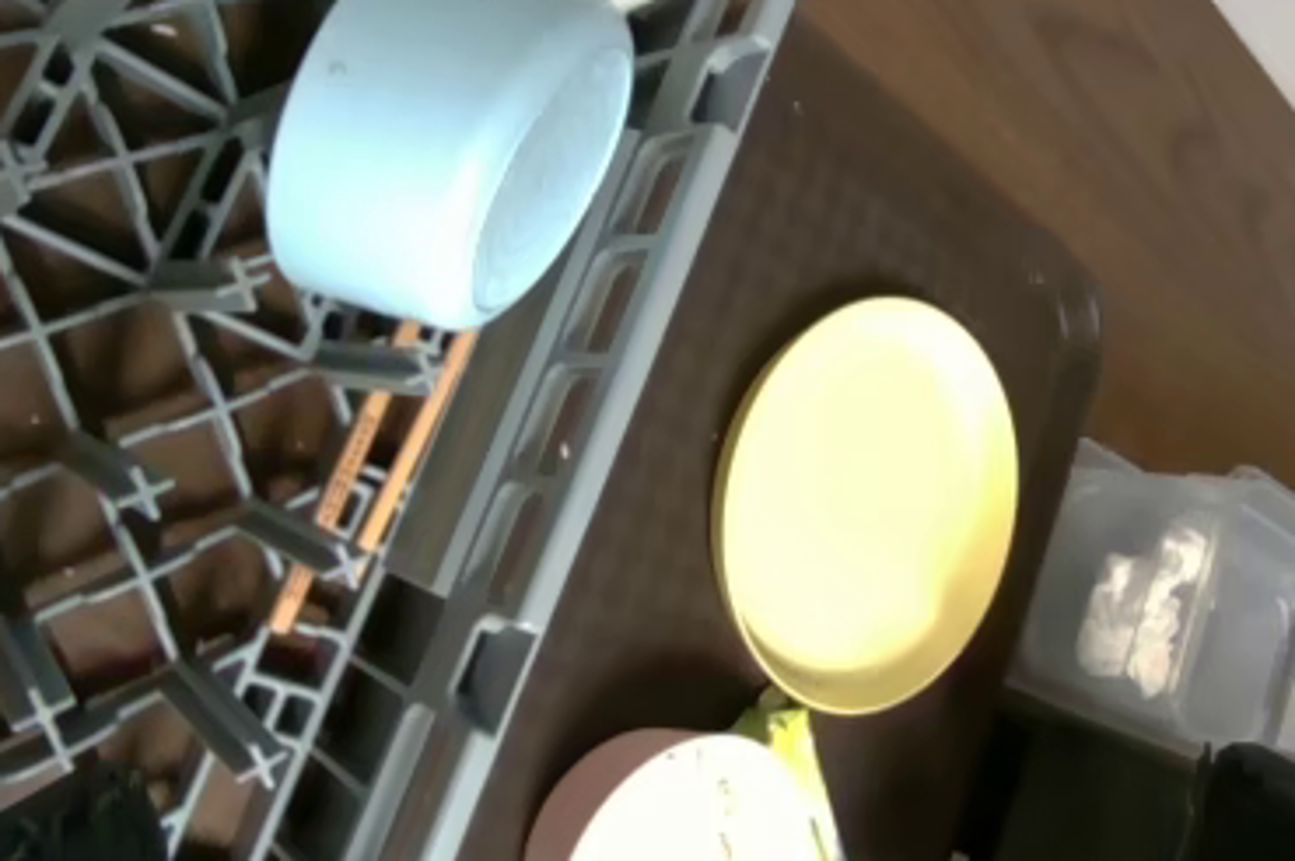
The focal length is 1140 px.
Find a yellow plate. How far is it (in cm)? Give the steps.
Pixel: (869, 474)
Edge pixels: (866, 302), (866, 712)
Size in the image = 712 - 302 = 410 px
True size: about 18.2 cm
Depth = focal length * true size / size in the image = 1140 * 18.2 / 410 = 50.6 cm
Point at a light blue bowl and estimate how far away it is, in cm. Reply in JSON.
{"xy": [449, 131], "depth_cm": 26.3}
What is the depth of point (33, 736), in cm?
32.6
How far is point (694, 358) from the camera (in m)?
0.459
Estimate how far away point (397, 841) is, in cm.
31.6
